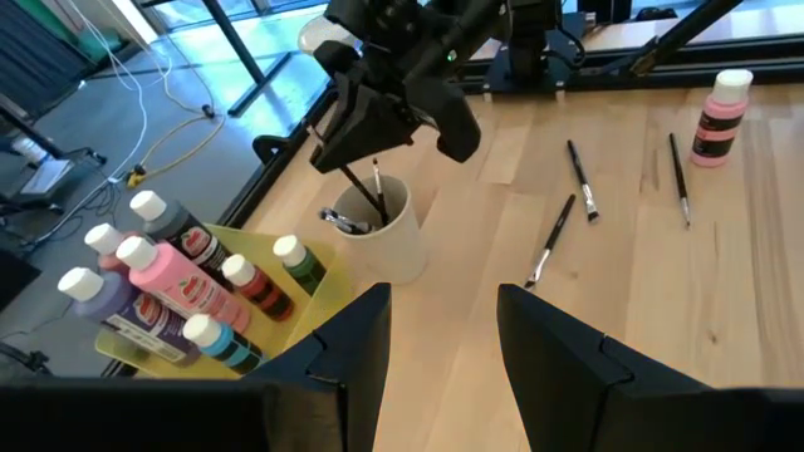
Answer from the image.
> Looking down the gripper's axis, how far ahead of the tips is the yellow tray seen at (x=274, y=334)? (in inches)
12.0 in
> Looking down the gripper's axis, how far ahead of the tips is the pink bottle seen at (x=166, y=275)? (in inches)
10.1 in
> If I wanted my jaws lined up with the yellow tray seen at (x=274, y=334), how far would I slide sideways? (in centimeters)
16.4 cm left
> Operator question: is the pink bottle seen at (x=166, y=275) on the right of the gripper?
Nope
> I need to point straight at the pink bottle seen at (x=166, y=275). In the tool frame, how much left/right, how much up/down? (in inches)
9.6 in left and 4.7 in down
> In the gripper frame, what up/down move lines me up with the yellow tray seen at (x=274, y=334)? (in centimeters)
22.0 cm down
